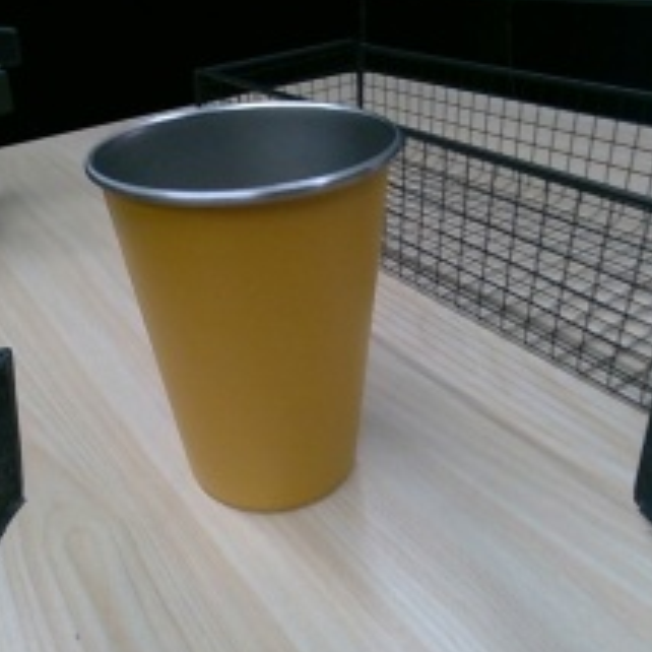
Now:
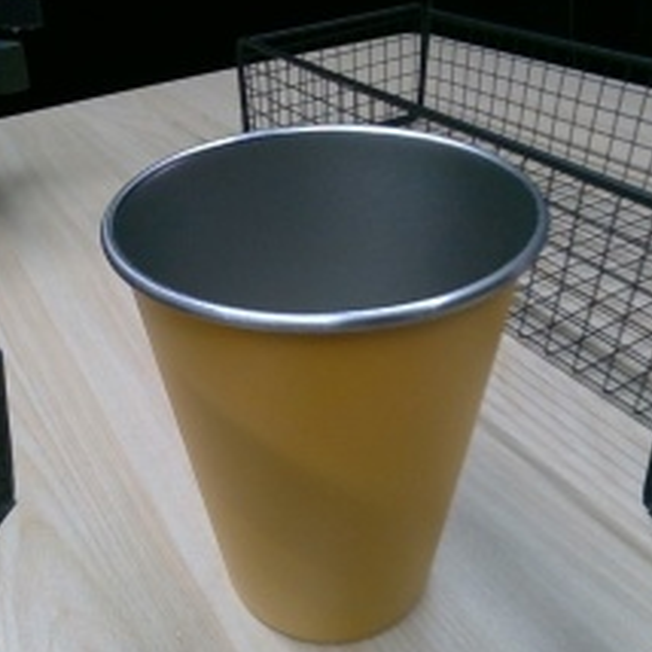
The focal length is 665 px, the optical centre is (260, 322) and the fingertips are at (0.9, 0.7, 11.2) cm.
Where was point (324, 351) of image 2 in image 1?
[249, 222]
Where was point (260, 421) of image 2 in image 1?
[208, 290]
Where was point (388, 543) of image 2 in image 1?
[313, 405]
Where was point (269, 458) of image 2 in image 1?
[217, 327]
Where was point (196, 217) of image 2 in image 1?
[157, 171]
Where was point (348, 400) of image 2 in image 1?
[271, 263]
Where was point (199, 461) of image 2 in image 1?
[164, 348]
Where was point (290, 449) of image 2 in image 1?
[231, 313]
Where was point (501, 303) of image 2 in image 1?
[376, 188]
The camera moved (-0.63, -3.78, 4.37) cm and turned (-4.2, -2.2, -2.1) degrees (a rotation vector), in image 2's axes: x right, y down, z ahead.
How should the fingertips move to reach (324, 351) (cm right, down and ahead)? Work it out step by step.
Same point in image 1: (249, 222)
Lens distortion: small
Without the rotation = (249, 222) rotated by (4.2, 2.2, 2.1) degrees = (279, 172)
Disparity in y = 172 - 351 = -179 px
Pixels from centre = 172 - 322 = -150 px
Depth = (focal length * move down - pixels from centre * move ahead) / disparity = (665 * (-3.78) - (-150) * 4.37) / (-179) = (-2513.7 - (-655.5)) / (-179) = -1858.2 / (-179) = 10.4 cm
Right of the camera = (x - centre x) * depth / focal length = (324 - 260) * 10.4 / 665 = 1.0 cm
Down from the camera = (y - centre y) * depth / focal length = (351 - 322) * 10.4 / 665 = 0.5 cm
Offset = (right, down, depth) - fingertips = (1.0, 0.5, 10.4) - (0.9, 0.7, 11.2) = (0.1, -0.2, -0.8) cm
Between the fingers? yes
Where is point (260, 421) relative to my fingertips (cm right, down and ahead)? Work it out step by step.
Same point in image 1: (208, 290)
Lens distortion: small
Without the rotation = (208, 290) rotated by (4.2, 2.2, 2.1) degrees = (235, 240)
Disparity in y = 240 - 421 = -181 px
Pixels from centre = 240 - 322 = -82 px
Depth = (focal length * move down - pixels from centre * move ahead) / disparity = (665 * (-3.78) - (-82) * 4.37) / (-181) = (-2513.7 - (-358.34)) / (-181) = -2155.36 / (-181) = 11.9 cm
Right of the camera = (x - centre x) * depth / focal length = (260 - 260) * 11.9 / 665 = 0.0 cm
Down from the camera = (y - centre y) * depth / focal length = (421 - 322) * 11.9 / 665 = 1.8 cm
Offset = (right, down, depth) - fingertips = (0.0, 1.8, 11.9) - (0.9, 0.7, 11.2) = (-0.9, 1.1, 0.7) cm
Between the fingers? maybe
